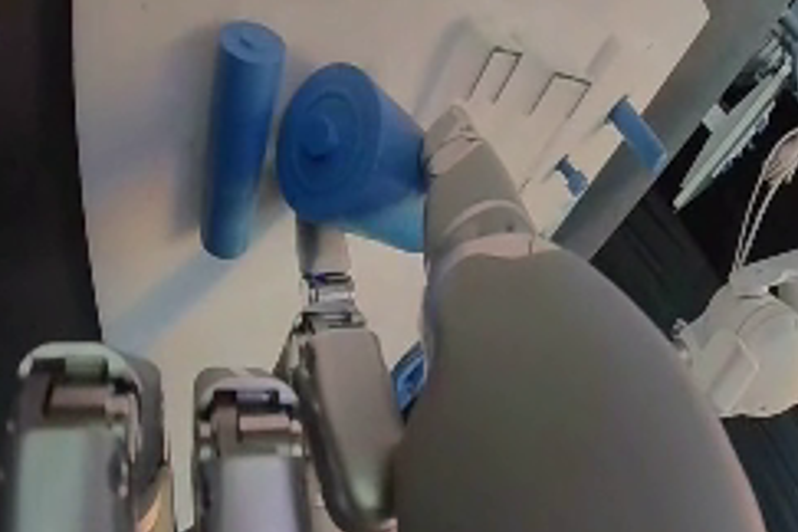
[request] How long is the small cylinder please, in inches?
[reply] Best guess, 1.9 in.
